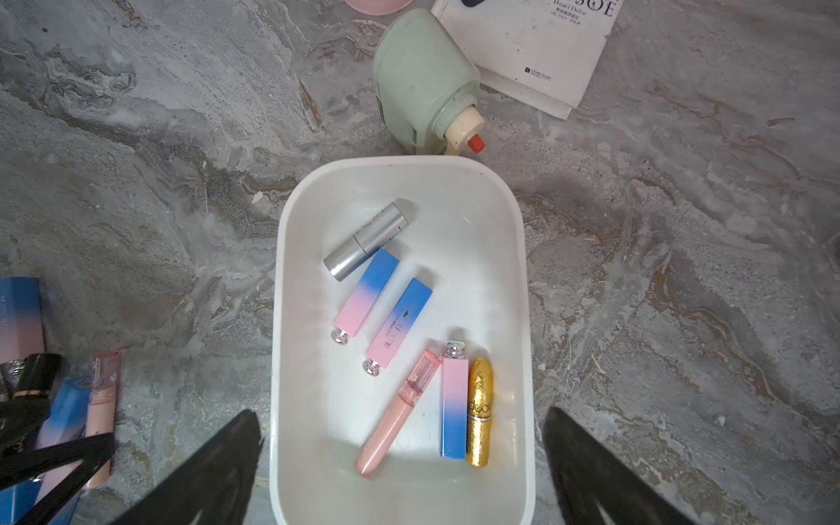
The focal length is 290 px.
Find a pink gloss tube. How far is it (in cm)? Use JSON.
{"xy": [404, 401], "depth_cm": 23.7}
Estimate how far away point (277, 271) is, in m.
0.201
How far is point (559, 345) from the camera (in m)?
0.249
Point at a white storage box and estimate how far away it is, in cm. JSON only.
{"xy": [459, 245], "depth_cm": 25.9}
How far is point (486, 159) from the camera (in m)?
0.269
